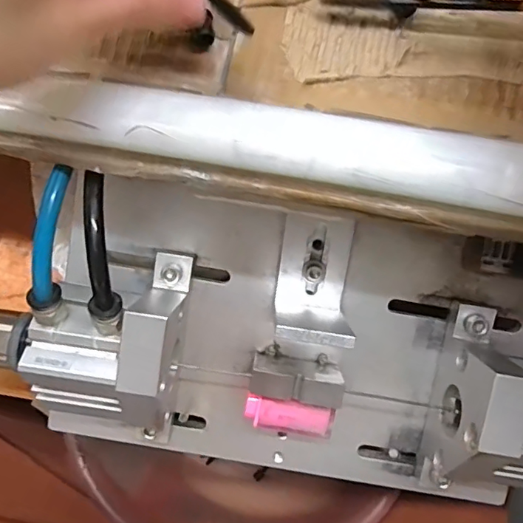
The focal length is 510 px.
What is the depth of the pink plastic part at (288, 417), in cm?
27.7
